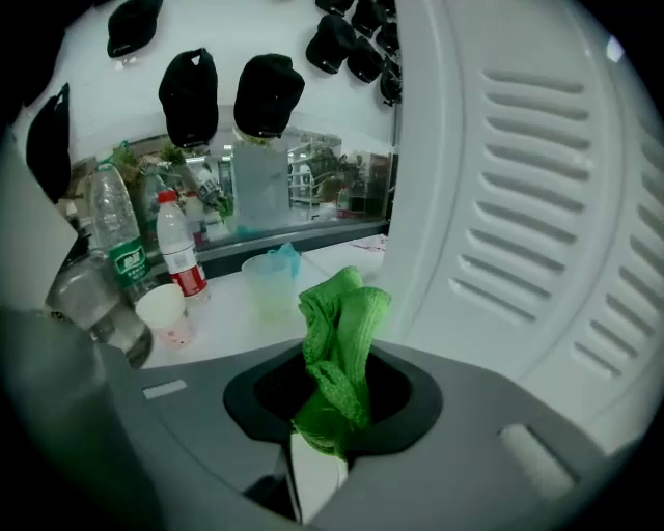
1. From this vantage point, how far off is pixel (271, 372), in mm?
About 58mm.
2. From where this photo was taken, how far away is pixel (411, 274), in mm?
It's about 93mm away.
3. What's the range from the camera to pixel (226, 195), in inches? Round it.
Its depth is about 16in.
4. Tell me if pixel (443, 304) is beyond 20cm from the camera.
no
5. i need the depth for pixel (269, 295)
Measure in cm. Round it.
I'd say 23cm.
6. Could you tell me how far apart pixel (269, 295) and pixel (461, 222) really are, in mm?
The distance is about 247mm.
